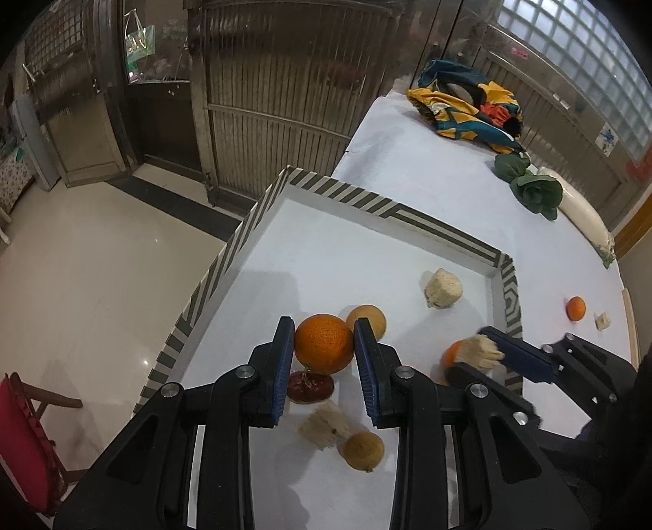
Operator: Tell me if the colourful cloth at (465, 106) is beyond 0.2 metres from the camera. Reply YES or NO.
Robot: YES
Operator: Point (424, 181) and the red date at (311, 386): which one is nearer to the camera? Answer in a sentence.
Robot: Of the two, point (424, 181) and the red date at (311, 386), the one nearest the camera is the red date at (311, 386).
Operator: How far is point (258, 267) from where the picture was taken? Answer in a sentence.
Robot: Measured from the camera, point (258, 267) is 18.2 centimetres away.
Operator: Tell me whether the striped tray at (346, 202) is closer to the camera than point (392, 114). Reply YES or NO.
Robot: YES
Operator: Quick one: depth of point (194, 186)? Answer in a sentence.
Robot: Seen from the camera, point (194, 186) lies at a depth of 127.9 centimetres.
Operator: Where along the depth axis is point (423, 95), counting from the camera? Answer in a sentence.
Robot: The distance between the lens and point (423, 95) is 34.7 centimetres.
